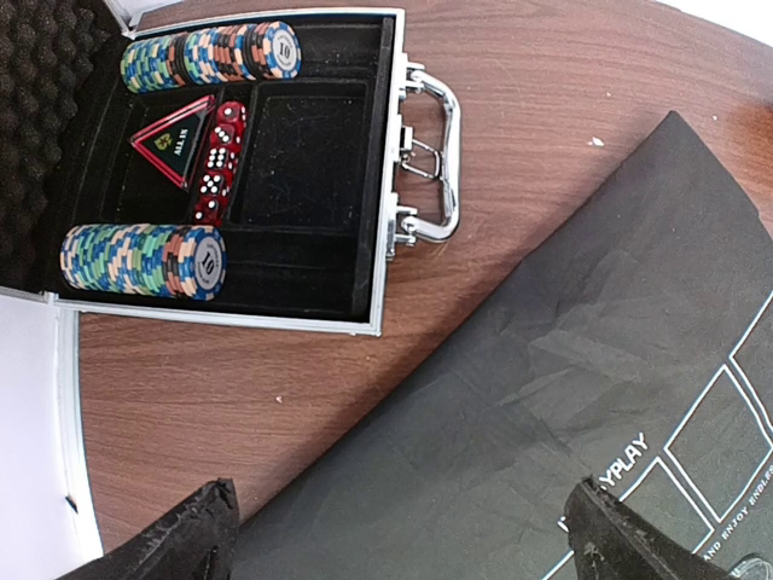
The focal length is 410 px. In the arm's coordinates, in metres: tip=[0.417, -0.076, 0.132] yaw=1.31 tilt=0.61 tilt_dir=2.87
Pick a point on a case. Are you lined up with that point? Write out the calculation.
Case: at (315, 226)
Spot straight below the gripper: (401, 441)
Offset right in the image ~ -0.047 m
Offset up in the image ~ 0.115 m
Image right, in the arm's axes = (cos(yaw), sin(yaw)) = (cos(1.31), sin(1.31)) = (0.258, 0.966)
Image up, in the arm's axes = (-sin(yaw), cos(yaw)) = (-0.966, 0.258)
Move = offset right * image right + offset up * image up = -0.047 * (0.258, 0.966) + 0.115 * (-0.966, 0.258) = (-0.123, -0.016) m
Goal = tip + move = (0.417, -0.076) + (-0.123, -0.016) = (0.294, -0.092) m
Distance to move = sqrt((-0.123)**2 + (-0.016)**2) = 0.124 m
Lined up (within 0.02 m)? 0.124 >= 0.02, so no
